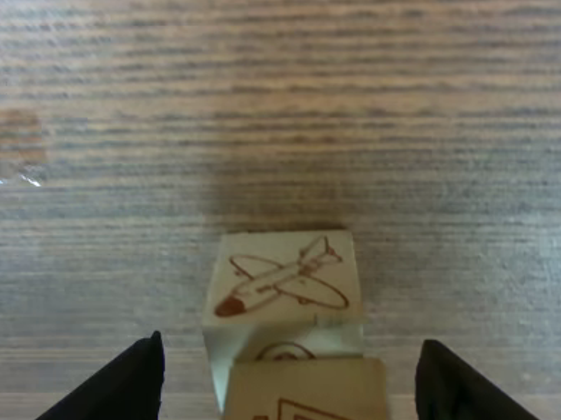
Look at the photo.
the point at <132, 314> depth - 12.8 centimetres
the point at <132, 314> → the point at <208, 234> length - 3.6 centimetres
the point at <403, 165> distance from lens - 10.1 centimetres
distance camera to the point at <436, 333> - 12.7 centimetres
